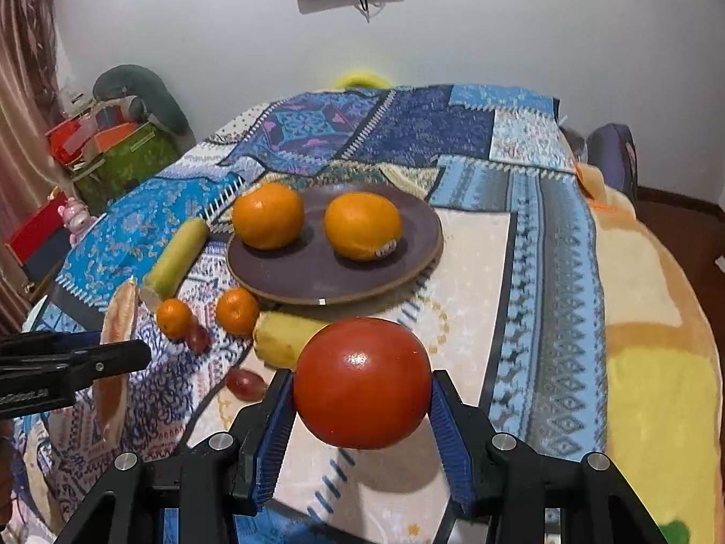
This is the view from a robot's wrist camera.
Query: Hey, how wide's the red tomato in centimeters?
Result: 4.6
